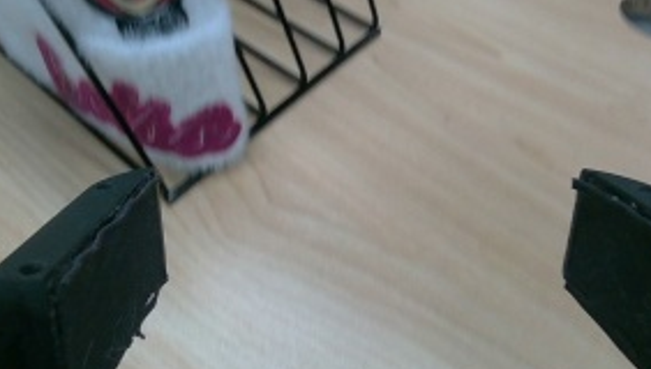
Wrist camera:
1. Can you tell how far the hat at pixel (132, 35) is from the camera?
0.179 m
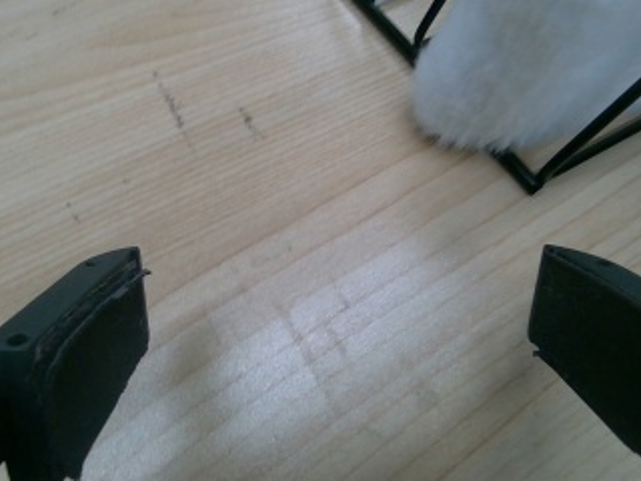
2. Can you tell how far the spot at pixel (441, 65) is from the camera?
0.131 m
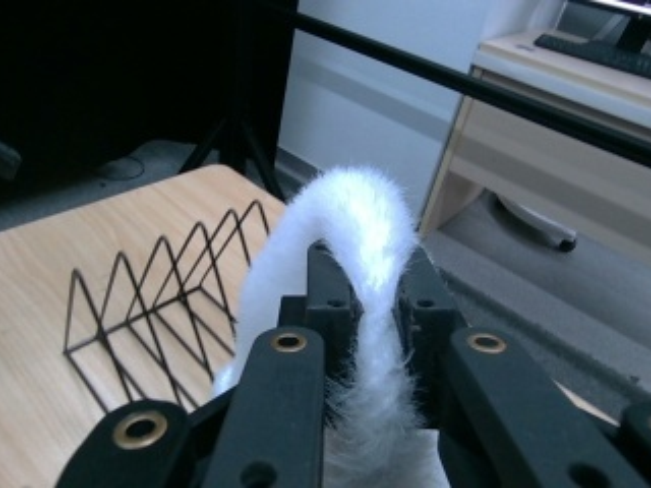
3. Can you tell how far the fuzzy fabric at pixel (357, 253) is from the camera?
0.101 m
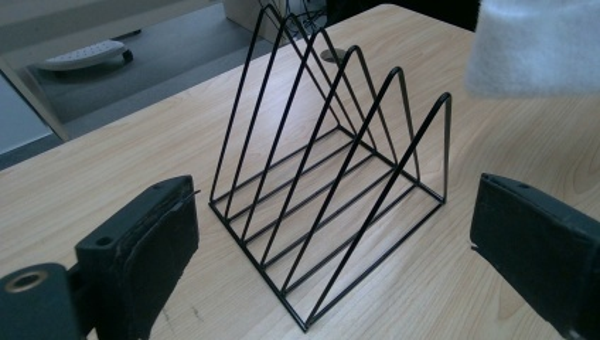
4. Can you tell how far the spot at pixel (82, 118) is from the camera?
1.356 m
